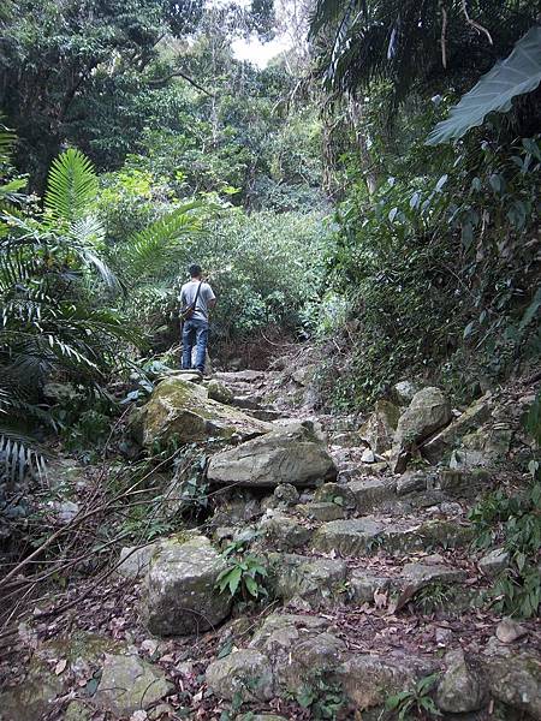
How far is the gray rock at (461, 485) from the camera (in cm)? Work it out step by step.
Edge pixels: (437, 481), (491, 481)
Real span ≈ 35.4 cm
Span in the image = 491 - 437 = 54 px
Focal length ≈ 540 px
Depth = focal length × real span / span in the image = 540 × 35.4 / 54 = 354.0 cm
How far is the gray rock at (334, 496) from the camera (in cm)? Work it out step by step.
Edge pixels: (315, 491), (355, 500)
Real span ≈ 28.4 cm
Span in the image = √((355 - 315)² + (500 - 491)²) = 41 px
Depth = focal length × real span / span in the image = 540 × 28.4 / 41 = 374.0 cm
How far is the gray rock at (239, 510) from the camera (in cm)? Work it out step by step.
Edge pixels: (213, 509), (260, 509)
Real span ≈ 33.2 cm
Span in the image = 260 - 213 = 47 px
Depth = focal length × real span / span in the image = 540 × 33.2 / 47 = 381.4 cm
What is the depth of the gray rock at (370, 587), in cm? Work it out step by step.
Edge pixels: (347, 587), (389, 587)
Real span ≈ 21.3 cm
Span in the image = 389 - 347 = 42 px
Depth = focal length × real span / span in the image = 540 × 21.3 / 42 = 273.9 cm
